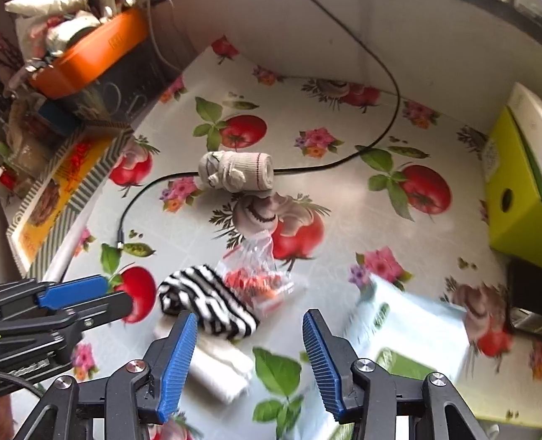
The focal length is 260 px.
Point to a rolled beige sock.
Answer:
[236, 170]

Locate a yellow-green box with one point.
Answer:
[532, 183]

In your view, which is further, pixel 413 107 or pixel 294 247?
pixel 413 107

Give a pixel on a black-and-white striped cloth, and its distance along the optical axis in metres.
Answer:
(206, 300), 0.194 metres

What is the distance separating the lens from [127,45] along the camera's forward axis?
1.068 feet

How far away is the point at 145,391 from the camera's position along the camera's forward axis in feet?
0.201

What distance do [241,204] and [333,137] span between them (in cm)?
14.4

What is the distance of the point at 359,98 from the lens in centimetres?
33.7

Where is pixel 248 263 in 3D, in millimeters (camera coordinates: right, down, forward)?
(-20, 38, 221)

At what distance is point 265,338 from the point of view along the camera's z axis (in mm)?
208

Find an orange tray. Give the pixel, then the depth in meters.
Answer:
[93, 57], 0.281 meters

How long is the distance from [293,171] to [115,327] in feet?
0.898

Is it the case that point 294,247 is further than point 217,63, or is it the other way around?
point 217,63

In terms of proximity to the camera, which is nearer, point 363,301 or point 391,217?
point 363,301

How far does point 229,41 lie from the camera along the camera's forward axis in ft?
1.155

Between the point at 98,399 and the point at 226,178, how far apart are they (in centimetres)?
23.0

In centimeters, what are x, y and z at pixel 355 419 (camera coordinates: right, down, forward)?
(2.9, 6.2, 6.0)

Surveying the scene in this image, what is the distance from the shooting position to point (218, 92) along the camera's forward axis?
0.362 metres

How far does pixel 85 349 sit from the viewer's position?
226mm

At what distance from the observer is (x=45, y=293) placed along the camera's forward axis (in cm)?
12.6

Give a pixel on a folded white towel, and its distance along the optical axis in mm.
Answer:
(221,369), 181 mm

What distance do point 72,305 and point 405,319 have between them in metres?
0.210
